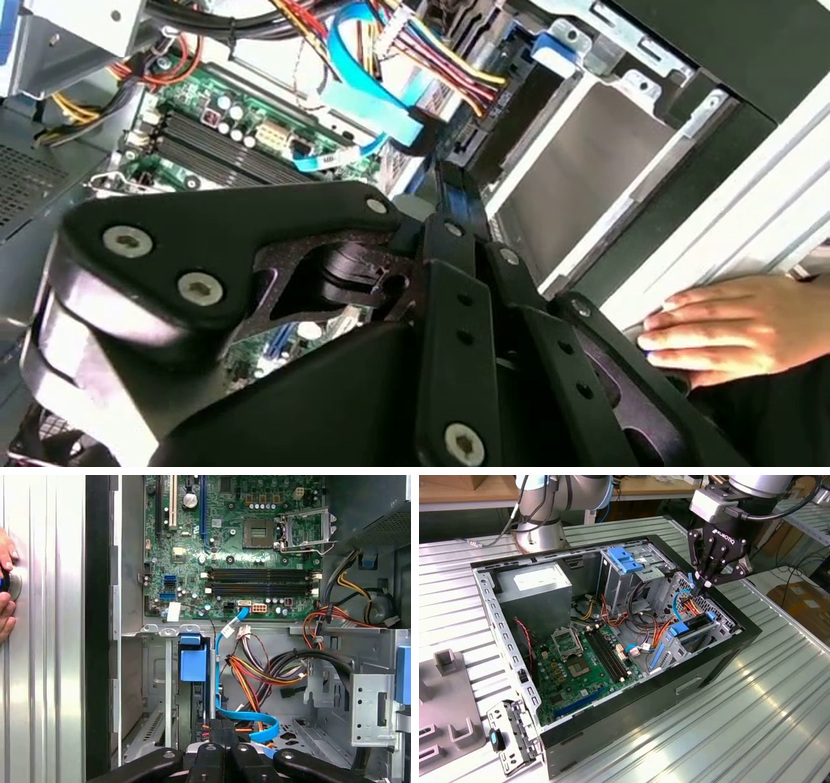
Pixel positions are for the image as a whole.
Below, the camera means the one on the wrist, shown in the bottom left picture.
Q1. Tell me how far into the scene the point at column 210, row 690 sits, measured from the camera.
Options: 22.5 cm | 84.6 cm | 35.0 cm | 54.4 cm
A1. 22.5 cm

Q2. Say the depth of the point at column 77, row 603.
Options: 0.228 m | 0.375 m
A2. 0.375 m

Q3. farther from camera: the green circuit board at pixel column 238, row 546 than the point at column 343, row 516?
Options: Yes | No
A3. Yes

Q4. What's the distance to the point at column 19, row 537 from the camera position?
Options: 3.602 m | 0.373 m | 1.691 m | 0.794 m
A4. 0.373 m

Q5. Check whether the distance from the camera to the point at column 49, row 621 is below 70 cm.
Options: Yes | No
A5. Yes

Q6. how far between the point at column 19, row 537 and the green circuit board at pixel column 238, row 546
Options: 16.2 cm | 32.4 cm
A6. 32.4 cm

